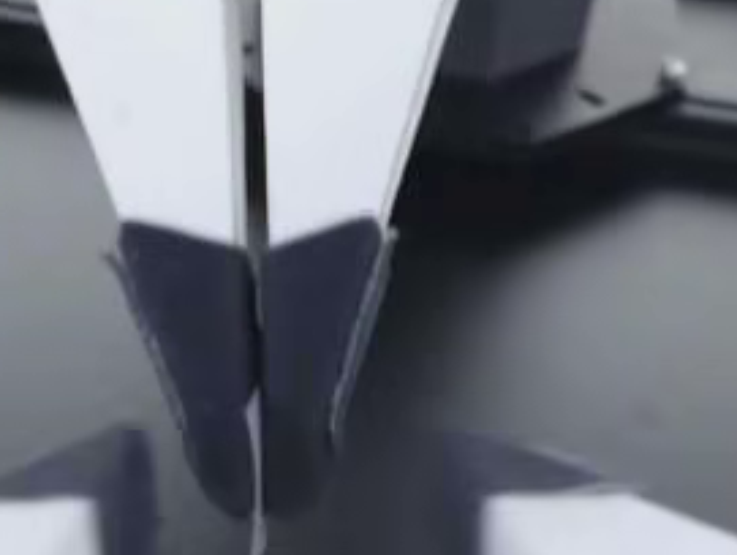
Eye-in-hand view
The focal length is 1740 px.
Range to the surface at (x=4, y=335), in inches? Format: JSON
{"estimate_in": 20.0}
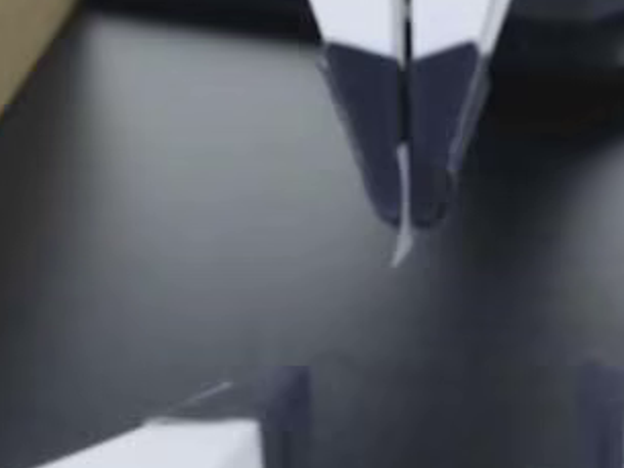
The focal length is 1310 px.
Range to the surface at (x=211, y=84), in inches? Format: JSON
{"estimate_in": 24.1}
